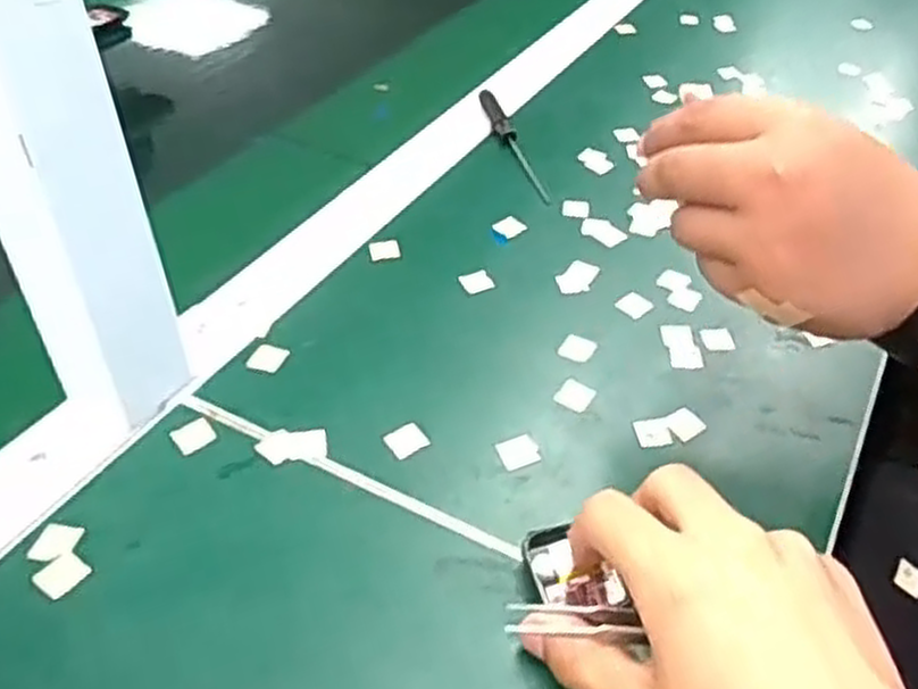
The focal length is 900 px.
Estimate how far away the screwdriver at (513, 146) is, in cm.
62.3
